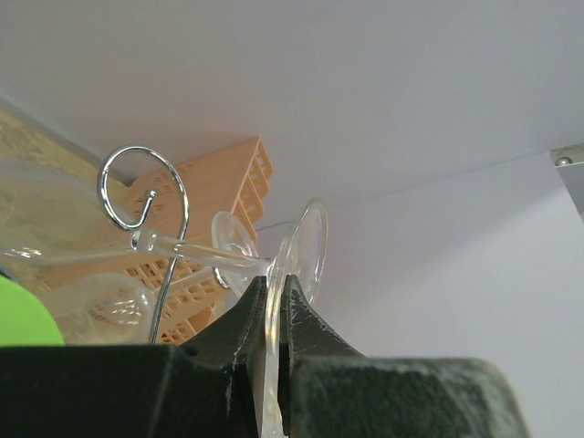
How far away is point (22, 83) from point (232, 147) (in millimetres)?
327

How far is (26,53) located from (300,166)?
50.7 cm

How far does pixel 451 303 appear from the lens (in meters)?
0.866

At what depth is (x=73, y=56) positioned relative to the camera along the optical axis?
18.38 inches

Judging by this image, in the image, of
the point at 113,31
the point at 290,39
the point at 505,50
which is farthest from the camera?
the point at 505,50

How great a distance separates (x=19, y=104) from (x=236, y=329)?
0.605 m

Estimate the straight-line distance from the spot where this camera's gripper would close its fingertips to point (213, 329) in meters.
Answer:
0.062

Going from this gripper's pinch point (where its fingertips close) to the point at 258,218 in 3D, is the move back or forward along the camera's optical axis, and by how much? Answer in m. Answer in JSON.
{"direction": "forward", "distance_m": 0.439}

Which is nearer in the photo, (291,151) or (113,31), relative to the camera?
(113,31)

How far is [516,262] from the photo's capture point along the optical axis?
85.0 centimetres

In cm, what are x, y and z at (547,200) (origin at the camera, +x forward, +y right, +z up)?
(86.4, 61.7, 5.4)

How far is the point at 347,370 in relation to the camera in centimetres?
3.4

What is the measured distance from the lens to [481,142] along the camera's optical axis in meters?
0.818

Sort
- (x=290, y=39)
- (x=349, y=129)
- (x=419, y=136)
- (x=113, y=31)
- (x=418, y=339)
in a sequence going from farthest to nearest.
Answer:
(x=418, y=339) → (x=419, y=136) → (x=349, y=129) → (x=290, y=39) → (x=113, y=31)

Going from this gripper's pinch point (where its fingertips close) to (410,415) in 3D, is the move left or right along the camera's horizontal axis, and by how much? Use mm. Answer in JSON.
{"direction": "right", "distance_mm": 18}

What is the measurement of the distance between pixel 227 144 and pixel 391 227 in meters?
0.506

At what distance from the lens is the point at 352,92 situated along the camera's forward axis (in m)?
0.612

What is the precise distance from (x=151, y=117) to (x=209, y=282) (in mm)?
315

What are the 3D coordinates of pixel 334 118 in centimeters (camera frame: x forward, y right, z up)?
(66.5, 7.1, 19.5)

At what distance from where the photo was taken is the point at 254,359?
0.253 feet

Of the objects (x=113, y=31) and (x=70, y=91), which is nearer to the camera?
(x=113, y=31)

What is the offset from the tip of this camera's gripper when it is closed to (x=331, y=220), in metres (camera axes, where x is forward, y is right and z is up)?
(0.872, 0.109, 0.030)

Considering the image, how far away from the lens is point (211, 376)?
4.3cm

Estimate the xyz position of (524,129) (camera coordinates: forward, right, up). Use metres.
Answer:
(0.793, 0.514, 0.210)

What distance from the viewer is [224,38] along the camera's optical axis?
0.481 metres

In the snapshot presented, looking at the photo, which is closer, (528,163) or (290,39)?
(290,39)

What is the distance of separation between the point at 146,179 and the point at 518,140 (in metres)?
0.845
